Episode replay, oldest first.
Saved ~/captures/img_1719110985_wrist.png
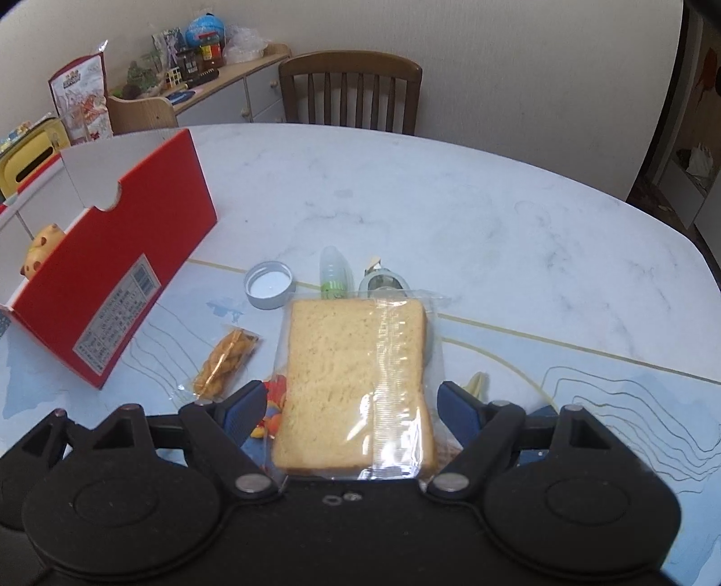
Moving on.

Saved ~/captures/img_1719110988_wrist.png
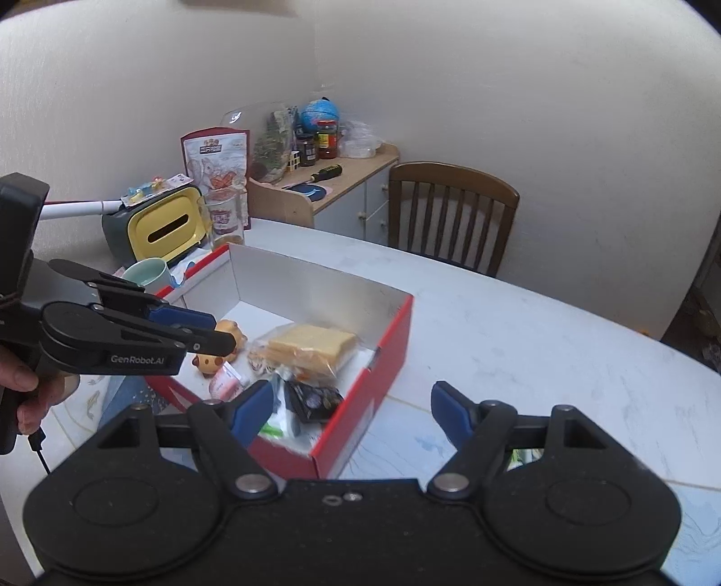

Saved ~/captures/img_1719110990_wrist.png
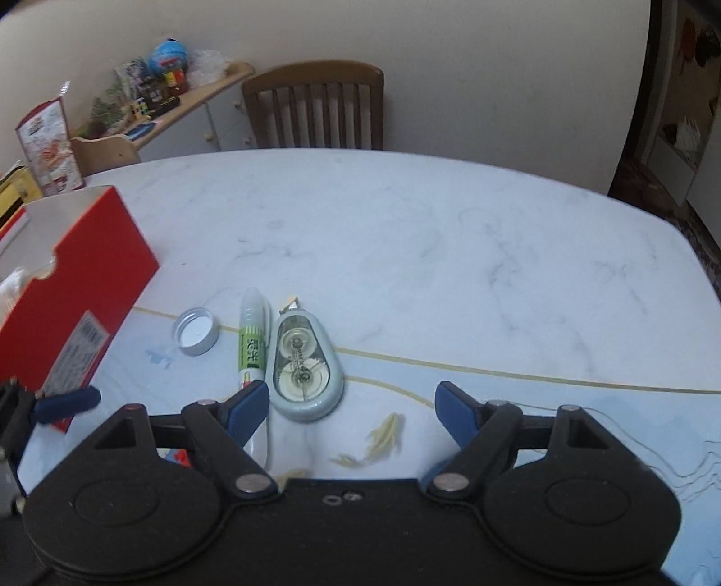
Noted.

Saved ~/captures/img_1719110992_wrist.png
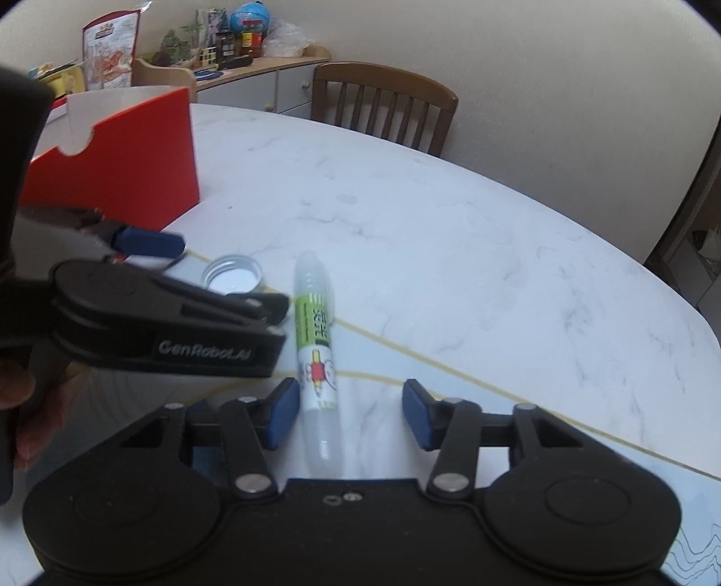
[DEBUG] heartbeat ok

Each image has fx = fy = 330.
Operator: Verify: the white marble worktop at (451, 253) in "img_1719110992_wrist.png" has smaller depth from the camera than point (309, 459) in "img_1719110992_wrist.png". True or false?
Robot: false
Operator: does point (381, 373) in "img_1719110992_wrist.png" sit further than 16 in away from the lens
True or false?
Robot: false
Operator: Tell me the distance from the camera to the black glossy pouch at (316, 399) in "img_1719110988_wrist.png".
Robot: 13 in
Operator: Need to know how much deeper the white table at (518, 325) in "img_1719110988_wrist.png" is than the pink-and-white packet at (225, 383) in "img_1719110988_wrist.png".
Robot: 5 in
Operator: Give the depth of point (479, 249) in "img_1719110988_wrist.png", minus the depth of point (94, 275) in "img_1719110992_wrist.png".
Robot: 41 in
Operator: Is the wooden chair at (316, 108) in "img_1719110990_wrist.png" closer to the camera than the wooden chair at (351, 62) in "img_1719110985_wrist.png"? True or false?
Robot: false
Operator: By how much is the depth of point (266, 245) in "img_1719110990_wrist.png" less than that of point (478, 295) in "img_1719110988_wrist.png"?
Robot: 8 in
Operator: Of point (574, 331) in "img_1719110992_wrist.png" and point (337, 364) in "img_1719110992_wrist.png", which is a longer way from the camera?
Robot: point (574, 331) in "img_1719110992_wrist.png"
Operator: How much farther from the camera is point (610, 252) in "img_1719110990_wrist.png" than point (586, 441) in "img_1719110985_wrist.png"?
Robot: 8 in
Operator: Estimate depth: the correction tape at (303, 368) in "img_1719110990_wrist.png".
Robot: 9 in
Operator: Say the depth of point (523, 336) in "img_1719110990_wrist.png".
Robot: 9 in
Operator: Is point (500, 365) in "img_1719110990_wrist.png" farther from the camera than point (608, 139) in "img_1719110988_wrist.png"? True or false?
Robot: false
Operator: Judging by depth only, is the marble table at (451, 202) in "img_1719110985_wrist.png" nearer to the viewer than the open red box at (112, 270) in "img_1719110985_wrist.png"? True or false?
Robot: false
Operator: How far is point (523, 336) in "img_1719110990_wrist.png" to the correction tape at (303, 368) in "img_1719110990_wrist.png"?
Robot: 6 in
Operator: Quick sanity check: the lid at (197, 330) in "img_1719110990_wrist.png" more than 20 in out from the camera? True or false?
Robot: false
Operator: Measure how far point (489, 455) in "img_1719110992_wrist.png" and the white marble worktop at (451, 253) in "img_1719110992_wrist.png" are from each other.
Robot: 7 in
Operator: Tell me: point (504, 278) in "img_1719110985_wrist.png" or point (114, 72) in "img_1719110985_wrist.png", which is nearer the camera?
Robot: point (504, 278) in "img_1719110985_wrist.png"
